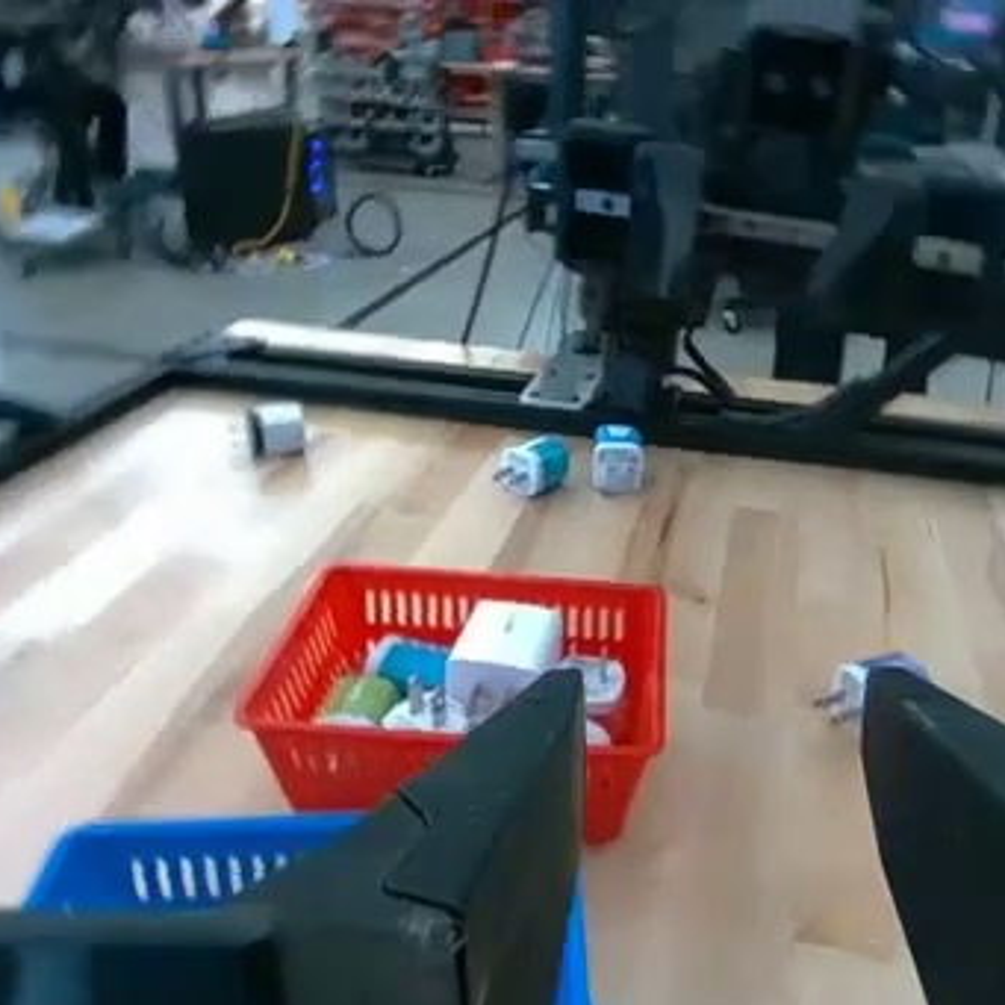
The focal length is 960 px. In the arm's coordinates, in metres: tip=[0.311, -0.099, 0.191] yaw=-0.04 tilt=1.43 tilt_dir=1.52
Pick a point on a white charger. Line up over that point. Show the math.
White charger: at (505, 649)
Where the gripper would land: below the picture
Error right in the picture: about -0.055 m
Error up in the picture: about 0.231 m
Picture right, in the arm's axes = (cos(yaw), sin(yaw)) = (cos(-0.04), sin(-0.04)) = (0.999, -0.040)
Picture up, in the arm's axes = (-sin(yaw), cos(yaw)) = (0.040, 0.999)
Move = error right * picture right + error up * picture up = -0.055 * (0.999, -0.040) + 0.231 * (0.040, 0.999) = (-0.046, 0.233) m
Goal = tip + move = (0.311, -0.099) + (-0.046, 0.233) = (0.265, 0.134) m
Length of the move = sqrt((-0.046)^2 + 0.233^2) = 0.237 m
Lined up before moving (within 0.02 m)? 0.237 >= 0.02, so no
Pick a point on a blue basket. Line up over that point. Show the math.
Blue basket: at (184, 865)
Where the gripper would land: below the picture
Error right in the picture: about -0.139 m
Error up in the picture: about 0.121 m
Picture right, in the arm's axes = (cos(yaw), sin(yaw)) = (cos(-0.04), sin(-0.04)) = (0.999, -0.040)
Picture up, in the arm's axes = (-sin(yaw), cos(yaw)) = (0.040, 0.999)
Move = error right * picture right + error up * picture up = -0.139 * (0.999, -0.040) + 0.121 * (0.040, 0.999) = (-0.134, 0.126) m
Goal = tip + move = (0.311, -0.099) + (-0.134, 0.126) = (0.177, 0.027) m
Length of the move = sqrt((-0.134)^2 + 0.126^2) = 0.184 m
Lined up before moving (within 0.02 m)? 0.184 >= 0.02, so no
